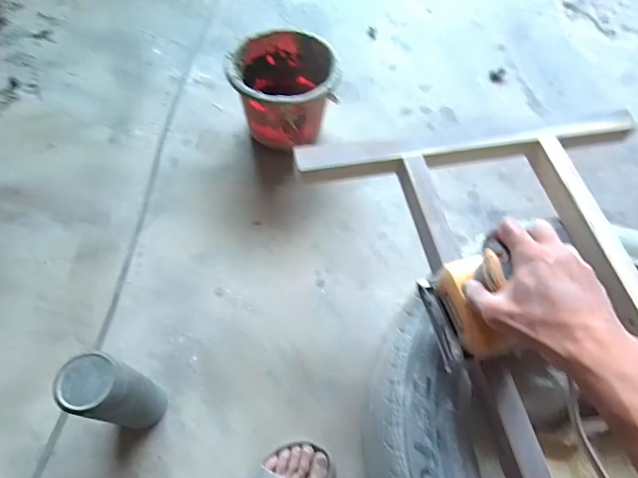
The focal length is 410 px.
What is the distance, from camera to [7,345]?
2.174ft

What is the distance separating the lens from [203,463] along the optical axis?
0.603m

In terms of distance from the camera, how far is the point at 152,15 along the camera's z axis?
113.7 centimetres

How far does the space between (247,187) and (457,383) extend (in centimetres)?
55.8

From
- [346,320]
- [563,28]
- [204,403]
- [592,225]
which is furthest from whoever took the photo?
[563,28]

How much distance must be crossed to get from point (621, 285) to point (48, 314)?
0.862m

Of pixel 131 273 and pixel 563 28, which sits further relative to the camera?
pixel 563 28

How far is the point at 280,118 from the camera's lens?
797mm

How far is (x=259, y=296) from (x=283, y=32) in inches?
21.81

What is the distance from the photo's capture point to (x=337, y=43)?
1110mm

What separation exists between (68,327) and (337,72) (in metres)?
0.672

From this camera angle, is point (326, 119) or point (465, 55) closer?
point (326, 119)

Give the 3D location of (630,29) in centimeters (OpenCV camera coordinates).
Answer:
(95.5, -64.1, 124.2)

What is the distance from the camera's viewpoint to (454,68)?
1.093m

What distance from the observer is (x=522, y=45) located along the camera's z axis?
3.882 feet

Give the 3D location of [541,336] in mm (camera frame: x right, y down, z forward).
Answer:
(171, 75, 311)

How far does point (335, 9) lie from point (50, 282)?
1028 millimetres

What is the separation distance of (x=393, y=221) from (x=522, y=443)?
486 mm

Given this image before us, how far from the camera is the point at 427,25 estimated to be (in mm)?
1193

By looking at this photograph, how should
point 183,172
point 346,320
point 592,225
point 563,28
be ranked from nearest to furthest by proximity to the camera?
1. point 592,225
2. point 346,320
3. point 183,172
4. point 563,28

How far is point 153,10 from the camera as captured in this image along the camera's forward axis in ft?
3.766

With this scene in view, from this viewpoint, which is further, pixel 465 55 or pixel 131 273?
pixel 465 55

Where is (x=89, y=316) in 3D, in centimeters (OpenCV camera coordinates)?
(-39.3, 13.3, 69.6)
